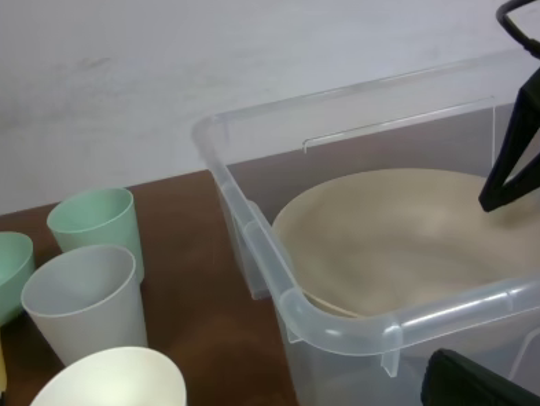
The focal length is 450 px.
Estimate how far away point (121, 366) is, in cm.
24.4
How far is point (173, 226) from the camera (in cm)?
51.4
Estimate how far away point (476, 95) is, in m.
0.414
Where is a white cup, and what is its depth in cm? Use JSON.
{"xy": [81, 293], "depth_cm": 33.2}
